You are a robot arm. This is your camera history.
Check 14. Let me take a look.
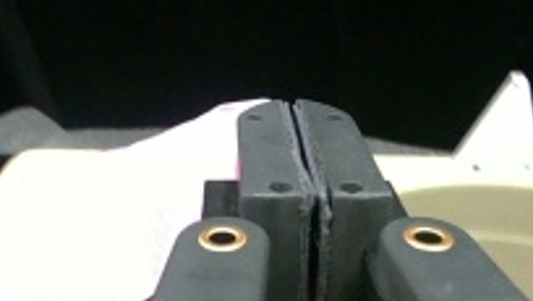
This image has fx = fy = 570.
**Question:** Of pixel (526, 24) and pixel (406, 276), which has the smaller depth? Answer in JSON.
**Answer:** {"answer": "pixel (406, 276)"}

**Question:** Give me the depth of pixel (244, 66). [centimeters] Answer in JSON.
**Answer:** {"answer_cm": 135}

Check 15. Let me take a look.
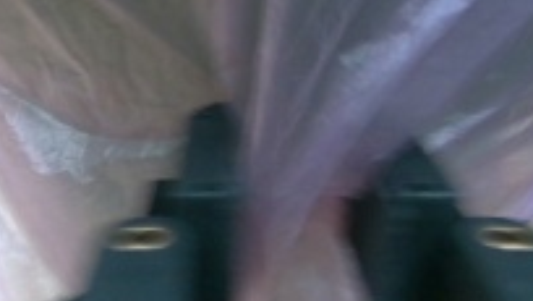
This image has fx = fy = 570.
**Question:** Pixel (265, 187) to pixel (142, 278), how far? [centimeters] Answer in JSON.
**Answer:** {"answer_cm": 4}

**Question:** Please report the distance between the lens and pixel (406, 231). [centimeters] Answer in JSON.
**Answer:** {"answer_cm": 8}

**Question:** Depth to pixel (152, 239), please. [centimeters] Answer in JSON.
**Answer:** {"answer_cm": 7}

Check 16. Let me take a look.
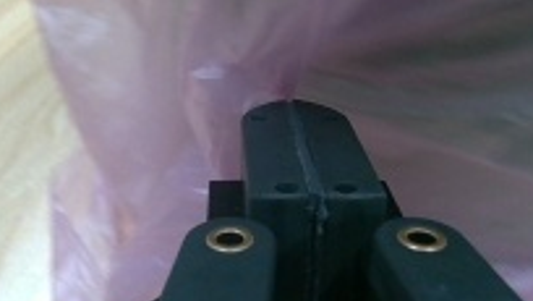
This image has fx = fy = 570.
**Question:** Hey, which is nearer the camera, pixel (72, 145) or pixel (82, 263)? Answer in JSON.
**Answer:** {"answer": "pixel (82, 263)"}

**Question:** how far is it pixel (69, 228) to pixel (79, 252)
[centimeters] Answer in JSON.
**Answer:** {"answer_cm": 1}

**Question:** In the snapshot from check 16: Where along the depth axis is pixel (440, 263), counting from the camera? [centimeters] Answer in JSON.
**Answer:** {"answer_cm": 7}

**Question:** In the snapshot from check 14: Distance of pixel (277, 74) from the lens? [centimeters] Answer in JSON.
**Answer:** {"answer_cm": 135}

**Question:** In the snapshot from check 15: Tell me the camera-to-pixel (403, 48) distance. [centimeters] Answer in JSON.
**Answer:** {"answer_cm": 9}

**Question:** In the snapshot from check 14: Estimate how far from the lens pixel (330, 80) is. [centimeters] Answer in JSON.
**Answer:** {"answer_cm": 134}

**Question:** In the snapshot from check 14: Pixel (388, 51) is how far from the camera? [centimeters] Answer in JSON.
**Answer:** {"answer_cm": 128}

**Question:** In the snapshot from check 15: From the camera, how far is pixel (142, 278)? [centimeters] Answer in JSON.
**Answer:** {"answer_cm": 7}

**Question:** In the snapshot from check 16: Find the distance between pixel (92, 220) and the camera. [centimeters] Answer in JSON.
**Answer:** {"answer_cm": 21}

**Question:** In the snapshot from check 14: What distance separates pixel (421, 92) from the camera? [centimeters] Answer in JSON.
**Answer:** {"answer_cm": 134}

